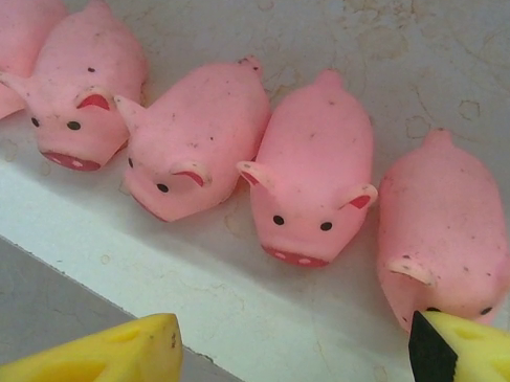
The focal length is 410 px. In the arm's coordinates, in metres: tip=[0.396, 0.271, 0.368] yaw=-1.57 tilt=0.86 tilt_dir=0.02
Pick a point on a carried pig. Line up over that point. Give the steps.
Carried pig: pixel (91, 61)
Spot straight below the gripper: (296, 336)
Offset right in the picture ≈ -0.056 m
Offset up in the picture ≈ 0.072 m
Picture right, in the arm's axes = (cos(yaw), sin(yaw)) = (cos(-1.57), sin(-1.57)) = (0.001, -1.000)
Picture up, in the arm's axes = (-sin(yaw), cos(yaw)) = (1.000, 0.001)
Move = offset right × picture right + offset up × picture up = -0.056 × (0.001, -1.000) + 0.072 × (1.000, 0.001) = (0.072, 0.056) m
Target = tip + move = (0.396, 0.271) + (0.072, 0.056) = (0.468, 0.327) m
Length of the move = √(0.072² + 0.056²) = 0.091 m
Lined up before the move (within 0.02 m)? 0.091 ≥ 0.02, so no
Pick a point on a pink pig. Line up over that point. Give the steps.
Pink pig: pixel (312, 192)
Spot straight below the gripper: (296, 336)
Offset right in the picture ≈ 0.005 m
Offset up in the picture ≈ 0.030 m
Picture right, in the arm's axes = (cos(yaw), sin(yaw)) = (cos(-1.57), sin(-1.57)) = (0.001, -1.000)
Picture up, in the arm's axes = (-sin(yaw), cos(yaw)) = (1.000, 0.001)
Move = offset right × picture right + offset up × picture up = 0.005 × (0.001, -1.000) + 0.030 × (1.000, 0.001) = (0.030, -0.005) m
Target = tip + move = (0.396, 0.271) + (0.030, -0.005) = (0.426, 0.266) m
Length of the move = √(0.030² + (-0.005)²) = 0.030 m
Lined up before the move (within 0.02 m)? 0.030 ≥ 0.02, so no
